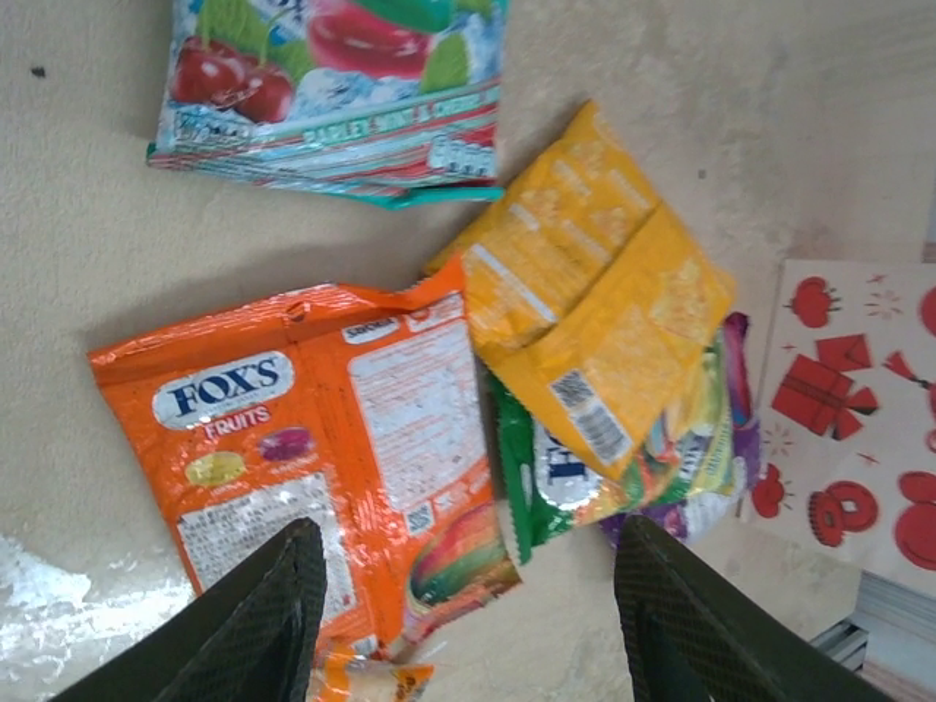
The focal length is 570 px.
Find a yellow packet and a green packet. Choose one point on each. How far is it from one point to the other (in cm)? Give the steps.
Yellow packet: pixel (600, 307), depth ~ 25.3 cm
Green packet: pixel (549, 483), depth ~ 27.6 cm
Difference in the image plane ~ 8.5 cm
Depth difference = 27.6 - 25.3 = 2.3 cm
Straight-line distance = sqrt(difference in the image plane**2 + depth difference**2) = sqrt(8.5**2 + 2.3**2) = 8.8 cm
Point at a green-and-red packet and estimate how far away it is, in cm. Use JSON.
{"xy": [337, 73], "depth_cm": 17.8}
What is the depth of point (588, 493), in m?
0.280
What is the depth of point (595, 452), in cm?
26.0
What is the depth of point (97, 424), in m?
0.181
